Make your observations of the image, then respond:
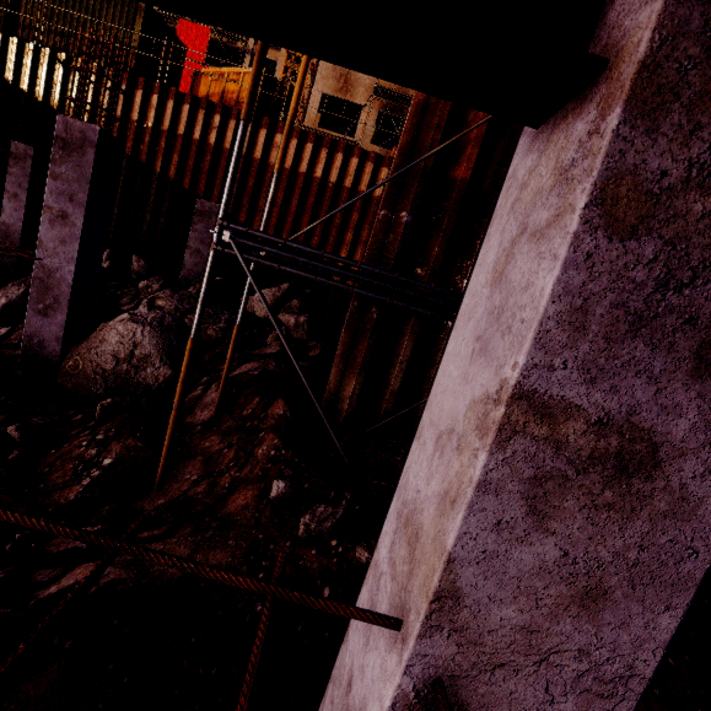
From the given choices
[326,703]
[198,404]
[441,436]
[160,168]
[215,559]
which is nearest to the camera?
[441,436]

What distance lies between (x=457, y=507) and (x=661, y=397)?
512mm

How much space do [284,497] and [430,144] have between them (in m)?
4.45

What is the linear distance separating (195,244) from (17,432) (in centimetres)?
719

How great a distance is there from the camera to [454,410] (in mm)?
1180

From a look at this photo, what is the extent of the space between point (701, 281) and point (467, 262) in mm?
4570

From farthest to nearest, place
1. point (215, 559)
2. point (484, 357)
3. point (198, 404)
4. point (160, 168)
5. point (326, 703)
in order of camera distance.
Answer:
point (160, 168) → point (198, 404) → point (215, 559) → point (326, 703) → point (484, 357)

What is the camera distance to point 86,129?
5376 millimetres

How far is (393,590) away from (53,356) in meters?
6.69

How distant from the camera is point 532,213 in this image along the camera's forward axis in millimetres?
1058

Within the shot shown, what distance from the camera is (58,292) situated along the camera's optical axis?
5728 mm

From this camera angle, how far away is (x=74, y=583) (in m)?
2.57

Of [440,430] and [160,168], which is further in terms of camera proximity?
[160,168]

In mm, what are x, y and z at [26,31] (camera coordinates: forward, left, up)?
(13159, 11257, 11081)

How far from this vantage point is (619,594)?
0.96 meters

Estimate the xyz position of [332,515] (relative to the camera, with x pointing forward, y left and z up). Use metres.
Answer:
(3.26, 0.20, -1.33)

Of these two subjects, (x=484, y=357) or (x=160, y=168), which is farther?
(x=160, y=168)

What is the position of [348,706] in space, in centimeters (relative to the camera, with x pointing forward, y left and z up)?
(133, 3, -120)

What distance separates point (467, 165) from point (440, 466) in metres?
4.82

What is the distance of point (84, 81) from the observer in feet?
17.5

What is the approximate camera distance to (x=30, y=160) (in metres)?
10.1

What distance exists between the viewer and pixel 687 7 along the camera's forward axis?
0.76 metres

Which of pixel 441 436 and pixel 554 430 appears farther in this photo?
pixel 441 436
